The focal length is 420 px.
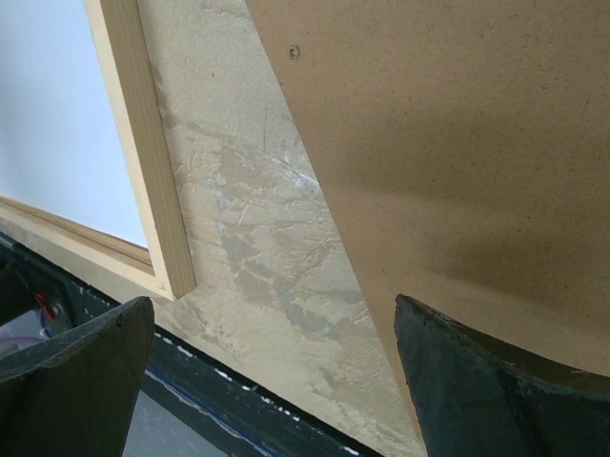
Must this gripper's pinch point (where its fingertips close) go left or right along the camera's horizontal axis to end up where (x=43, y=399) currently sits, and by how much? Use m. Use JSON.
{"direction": "left", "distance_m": 0.037}

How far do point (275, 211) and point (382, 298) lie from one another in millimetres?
67

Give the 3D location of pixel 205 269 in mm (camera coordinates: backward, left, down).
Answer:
(-267, 65, 27)

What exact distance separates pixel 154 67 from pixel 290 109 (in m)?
0.09

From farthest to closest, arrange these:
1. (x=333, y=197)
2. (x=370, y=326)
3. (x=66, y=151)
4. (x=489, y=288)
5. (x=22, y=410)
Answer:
1. (x=66, y=151)
2. (x=370, y=326)
3. (x=333, y=197)
4. (x=489, y=288)
5. (x=22, y=410)

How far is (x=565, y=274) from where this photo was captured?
0.14 metres

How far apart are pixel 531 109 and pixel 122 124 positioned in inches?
7.42

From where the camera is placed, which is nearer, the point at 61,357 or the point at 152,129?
the point at 61,357

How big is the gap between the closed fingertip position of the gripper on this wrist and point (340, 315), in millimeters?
74

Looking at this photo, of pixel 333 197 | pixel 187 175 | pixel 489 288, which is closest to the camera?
pixel 489 288

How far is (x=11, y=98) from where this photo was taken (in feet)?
1.05

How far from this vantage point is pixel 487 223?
0.483 ft

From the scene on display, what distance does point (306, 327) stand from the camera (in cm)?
23.2

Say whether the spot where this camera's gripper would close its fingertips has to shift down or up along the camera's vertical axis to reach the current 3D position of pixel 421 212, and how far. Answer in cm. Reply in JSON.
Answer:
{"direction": "up", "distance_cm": 3.4}

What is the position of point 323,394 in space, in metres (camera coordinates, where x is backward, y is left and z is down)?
(-0.250, -0.011, 0.101)

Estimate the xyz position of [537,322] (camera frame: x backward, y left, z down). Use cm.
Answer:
(-15.3, -8.3, 3.4)

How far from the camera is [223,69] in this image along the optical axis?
0.615ft

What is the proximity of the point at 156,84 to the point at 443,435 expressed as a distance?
206 mm

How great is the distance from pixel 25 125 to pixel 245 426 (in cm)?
31.0

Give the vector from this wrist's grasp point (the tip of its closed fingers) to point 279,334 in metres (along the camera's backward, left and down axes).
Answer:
(-0.103, 0.004, 0.036)

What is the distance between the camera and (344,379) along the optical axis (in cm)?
23.3

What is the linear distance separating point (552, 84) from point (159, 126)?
0.609 feet

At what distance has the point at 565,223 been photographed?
0.13 metres

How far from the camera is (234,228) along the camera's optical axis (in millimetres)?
231

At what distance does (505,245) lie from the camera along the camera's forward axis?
14.7cm

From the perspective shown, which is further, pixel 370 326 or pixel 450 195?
pixel 370 326
